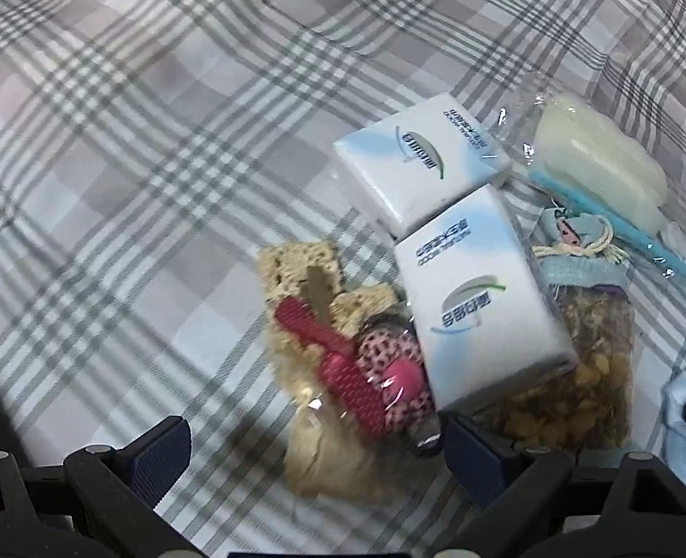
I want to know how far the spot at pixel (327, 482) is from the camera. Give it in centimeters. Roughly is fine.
Approximately 14 cm.
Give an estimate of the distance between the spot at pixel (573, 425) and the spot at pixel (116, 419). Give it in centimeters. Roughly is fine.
Approximately 18 cm.
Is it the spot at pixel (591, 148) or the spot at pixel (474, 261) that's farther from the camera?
The spot at pixel (591, 148).
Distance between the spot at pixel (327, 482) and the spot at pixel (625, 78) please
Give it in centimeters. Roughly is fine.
Approximately 37 cm.
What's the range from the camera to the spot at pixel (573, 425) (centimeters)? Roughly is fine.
Approximately 16 cm.
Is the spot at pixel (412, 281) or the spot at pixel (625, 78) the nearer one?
The spot at pixel (412, 281).
